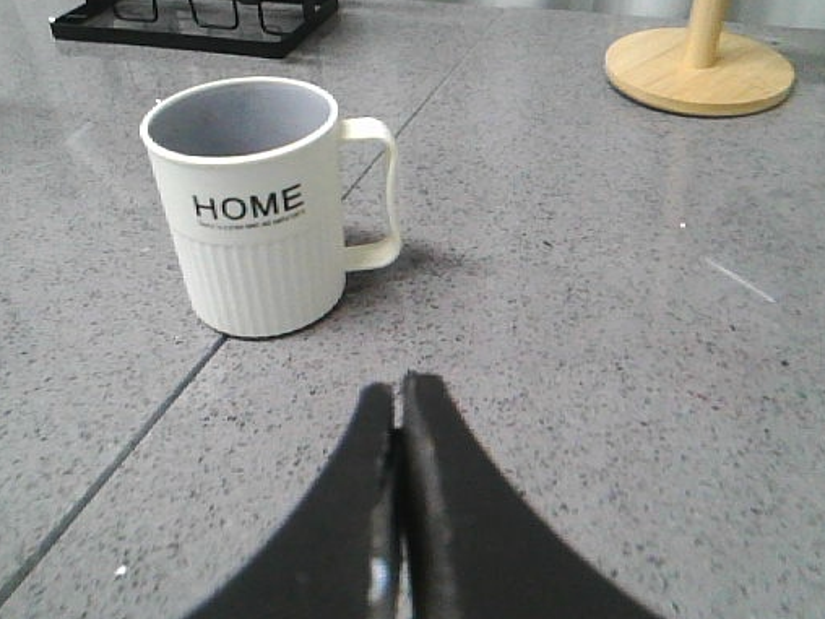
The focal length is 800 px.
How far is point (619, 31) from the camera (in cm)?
66.5
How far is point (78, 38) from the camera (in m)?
0.69
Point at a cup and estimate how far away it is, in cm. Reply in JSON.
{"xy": [293, 259], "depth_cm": 34.2}
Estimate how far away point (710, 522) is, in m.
0.28
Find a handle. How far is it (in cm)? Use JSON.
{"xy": [379, 254], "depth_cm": 39.1}
